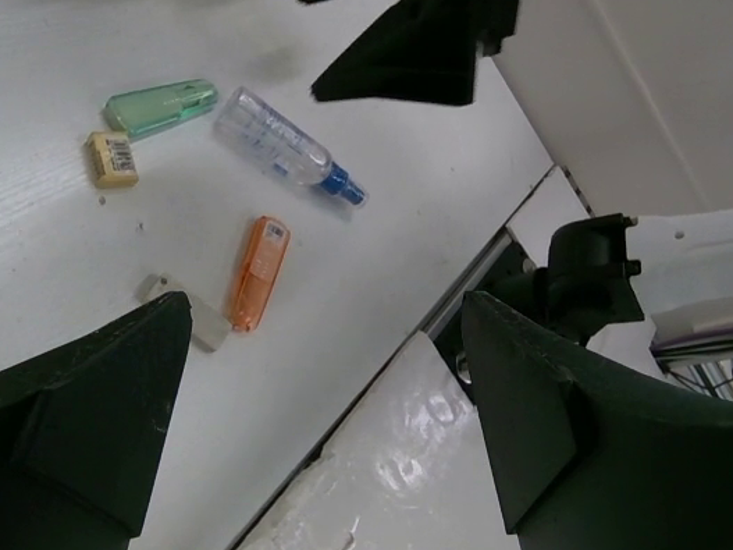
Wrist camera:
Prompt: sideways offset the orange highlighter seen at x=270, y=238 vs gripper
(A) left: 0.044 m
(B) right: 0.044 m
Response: A

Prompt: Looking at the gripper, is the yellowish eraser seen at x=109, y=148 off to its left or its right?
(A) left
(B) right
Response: A

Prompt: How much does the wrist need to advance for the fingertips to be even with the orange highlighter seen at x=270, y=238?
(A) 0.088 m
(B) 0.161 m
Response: B

